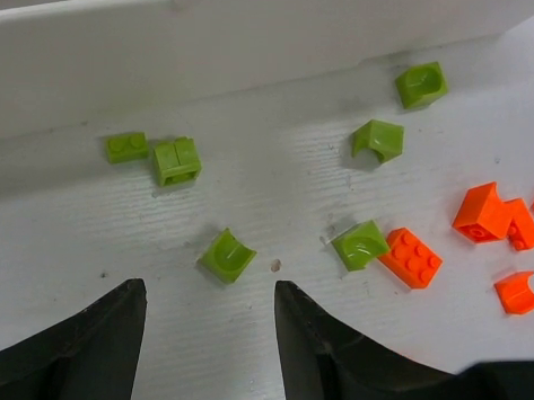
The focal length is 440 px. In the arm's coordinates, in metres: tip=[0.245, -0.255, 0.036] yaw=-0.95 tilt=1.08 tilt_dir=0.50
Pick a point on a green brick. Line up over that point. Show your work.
Green brick: pixel (226, 257)
Spot straight below the gripper: (202, 295)
Error right in the image ≈ 0.008 m
Error up in the image ≈ 0.014 m
Image right, in the arm's axes = (cos(yaw), sin(yaw)) = (cos(-0.95), sin(-0.95)) = (0.582, -0.813)
Image up, in the arm's axes = (-sin(yaw), cos(yaw)) = (0.813, 0.582)
Move = error right × image right + error up × image up = 0.008 × (0.582, -0.813) + 0.014 × (0.813, 0.582) = (0.016, 0.002) m
Target = tip + move = (0.245, -0.255) + (0.016, 0.002) = (0.261, -0.253) m
Distance to move = √(0.016² + 0.002²) = 0.016 m
Lined up before moving (within 0.02 m)? 0.016 < 0.02, so yes
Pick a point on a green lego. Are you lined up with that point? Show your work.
Green lego: pixel (422, 86)
Spot straight below the gripper: (202, 295)
Error right in the image ≈ 0.101 m
Error up in the image ≈ 0.097 m
Image right, in the arm's axes = (cos(yaw), sin(yaw)) = (cos(-0.95), sin(-0.95)) = (0.582, -0.813)
Image up, in the arm's axes = (-sin(yaw), cos(yaw)) = (0.813, 0.582)
Move = error right × image right + error up × image up = 0.101 × (0.582, -0.813) + 0.097 × (0.813, 0.582) = (0.138, -0.026) m
Target = tip + move = (0.245, -0.255) + (0.138, -0.026) = (0.383, -0.281) m
Distance to move = √(0.138² + (-0.026)²) = 0.140 m
Lined up (within 0.02 m)? 0.140 ≥ 0.02, so no
